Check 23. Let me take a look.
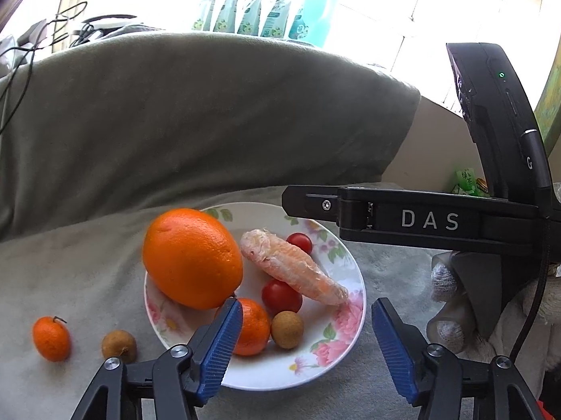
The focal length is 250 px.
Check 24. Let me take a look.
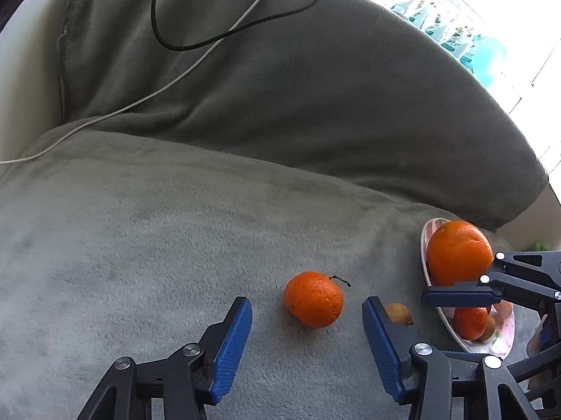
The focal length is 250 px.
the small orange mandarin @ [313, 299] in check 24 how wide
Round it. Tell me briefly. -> My estimate is 4 centimetres.
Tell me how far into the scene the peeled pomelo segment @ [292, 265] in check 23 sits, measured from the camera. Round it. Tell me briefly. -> The camera is 18 centimetres from the peeled pomelo segment @ [292, 265] in check 23.
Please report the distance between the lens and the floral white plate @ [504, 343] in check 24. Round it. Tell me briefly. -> It's about 19 centimetres away.
